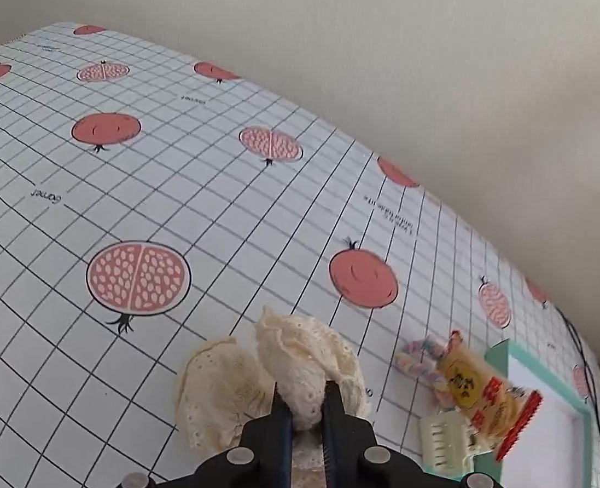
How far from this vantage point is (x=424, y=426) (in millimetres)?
209

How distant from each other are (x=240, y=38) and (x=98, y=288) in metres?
0.43

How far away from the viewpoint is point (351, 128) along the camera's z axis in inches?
18.76

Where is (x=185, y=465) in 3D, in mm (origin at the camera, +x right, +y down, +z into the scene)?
(-62, 115, 143)

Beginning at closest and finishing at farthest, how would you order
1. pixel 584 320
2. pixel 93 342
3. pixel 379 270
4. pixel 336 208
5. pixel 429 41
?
pixel 93 342 → pixel 379 270 → pixel 336 208 → pixel 429 41 → pixel 584 320

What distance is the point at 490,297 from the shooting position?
35.6 cm

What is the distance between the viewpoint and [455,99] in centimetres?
39.7

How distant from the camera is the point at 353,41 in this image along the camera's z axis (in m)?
0.40

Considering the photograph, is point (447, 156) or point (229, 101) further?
point (447, 156)

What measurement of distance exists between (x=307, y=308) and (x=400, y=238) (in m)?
0.15

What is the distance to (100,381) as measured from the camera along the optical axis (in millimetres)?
153

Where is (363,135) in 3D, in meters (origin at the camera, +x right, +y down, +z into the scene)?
(0.093, -0.164, 0.477)

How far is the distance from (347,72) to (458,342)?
0.38 m

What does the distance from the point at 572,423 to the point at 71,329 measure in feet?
1.80

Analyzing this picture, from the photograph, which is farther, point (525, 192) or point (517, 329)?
point (525, 192)

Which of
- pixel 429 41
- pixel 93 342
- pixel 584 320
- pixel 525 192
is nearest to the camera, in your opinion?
pixel 93 342

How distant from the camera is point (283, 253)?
263mm

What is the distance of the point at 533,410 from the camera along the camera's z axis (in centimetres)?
14.1

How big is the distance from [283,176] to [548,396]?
394 millimetres

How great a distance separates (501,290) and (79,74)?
24.10 inches

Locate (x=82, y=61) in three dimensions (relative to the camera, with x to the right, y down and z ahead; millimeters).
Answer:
(-296, -272, 347)

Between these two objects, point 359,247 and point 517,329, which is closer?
point 359,247

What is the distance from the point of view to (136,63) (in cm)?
37.8
